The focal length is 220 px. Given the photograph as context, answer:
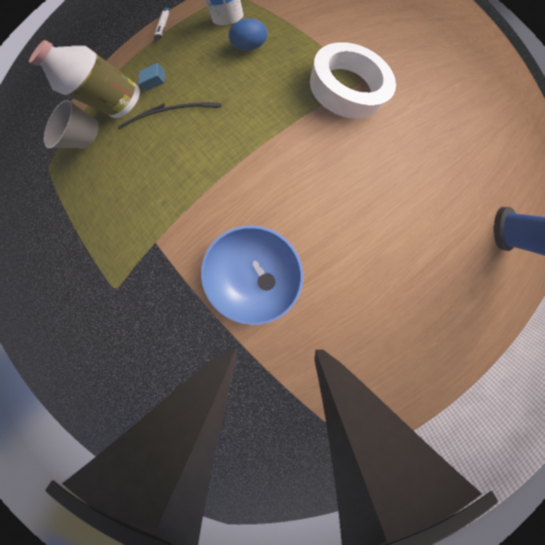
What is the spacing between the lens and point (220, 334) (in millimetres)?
1090

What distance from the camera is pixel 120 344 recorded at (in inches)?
45.13

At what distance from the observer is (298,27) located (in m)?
0.196

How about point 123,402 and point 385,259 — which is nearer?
point 385,259

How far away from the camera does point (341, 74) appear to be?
22.1 cm

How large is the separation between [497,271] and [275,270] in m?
0.466

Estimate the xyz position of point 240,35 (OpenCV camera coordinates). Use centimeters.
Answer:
(-4.3, -31.9, 17.0)

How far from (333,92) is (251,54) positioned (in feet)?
0.508

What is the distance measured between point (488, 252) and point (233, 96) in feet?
1.699

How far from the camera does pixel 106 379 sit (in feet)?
4.106

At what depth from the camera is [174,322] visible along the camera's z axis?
1084 mm

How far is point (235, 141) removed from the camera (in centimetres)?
25.5

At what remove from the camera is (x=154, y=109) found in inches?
9.23

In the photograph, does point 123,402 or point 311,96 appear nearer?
point 311,96

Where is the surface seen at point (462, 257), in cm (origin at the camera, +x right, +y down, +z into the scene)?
(33.4, -2.6, 28.4)

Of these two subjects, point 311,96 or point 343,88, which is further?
point 311,96

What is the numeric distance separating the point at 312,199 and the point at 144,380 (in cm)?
156.8
